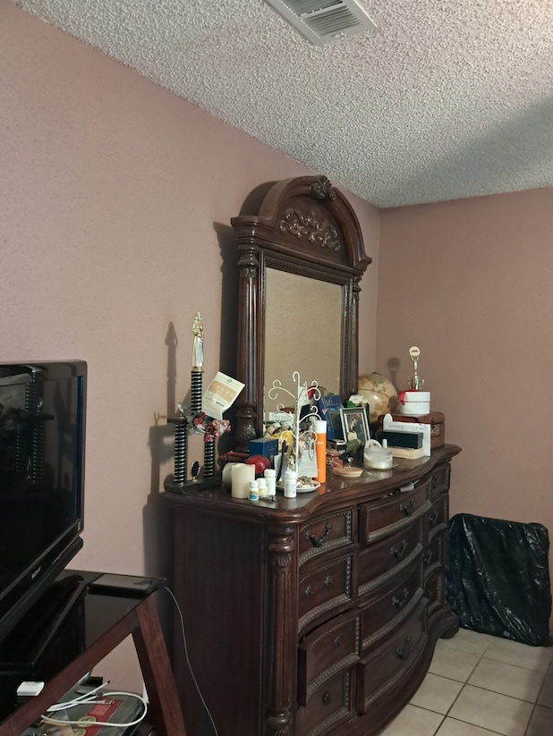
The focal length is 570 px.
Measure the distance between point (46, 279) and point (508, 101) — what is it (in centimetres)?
163

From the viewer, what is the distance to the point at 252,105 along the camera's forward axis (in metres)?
2.04

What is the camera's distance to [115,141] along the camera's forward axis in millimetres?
1772

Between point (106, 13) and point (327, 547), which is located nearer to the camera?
point (106, 13)

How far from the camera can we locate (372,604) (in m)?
2.09

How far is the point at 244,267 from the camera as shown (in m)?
2.15

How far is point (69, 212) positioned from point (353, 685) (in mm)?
1832

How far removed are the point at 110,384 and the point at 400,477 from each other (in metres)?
1.11

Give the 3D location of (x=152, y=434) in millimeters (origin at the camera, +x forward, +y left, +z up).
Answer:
(1929, 419, -224)

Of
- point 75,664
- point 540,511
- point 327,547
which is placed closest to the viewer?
point 75,664

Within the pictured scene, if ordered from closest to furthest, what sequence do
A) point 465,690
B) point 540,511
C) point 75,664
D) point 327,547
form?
point 75,664, point 327,547, point 465,690, point 540,511

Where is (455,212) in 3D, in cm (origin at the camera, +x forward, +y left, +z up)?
(314, -99, 86)

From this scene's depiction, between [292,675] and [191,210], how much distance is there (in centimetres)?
158

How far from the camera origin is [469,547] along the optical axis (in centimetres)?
303

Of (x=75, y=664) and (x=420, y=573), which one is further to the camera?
(x=420, y=573)

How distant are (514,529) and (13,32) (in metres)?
2.94

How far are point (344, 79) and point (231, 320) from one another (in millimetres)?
945

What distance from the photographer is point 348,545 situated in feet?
6.46

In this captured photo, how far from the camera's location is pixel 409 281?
3.30m

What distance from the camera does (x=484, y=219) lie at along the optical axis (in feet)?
10.0

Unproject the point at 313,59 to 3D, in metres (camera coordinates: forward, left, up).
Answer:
(1.72, -0.11, 0.93)

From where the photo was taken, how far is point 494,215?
303 cm
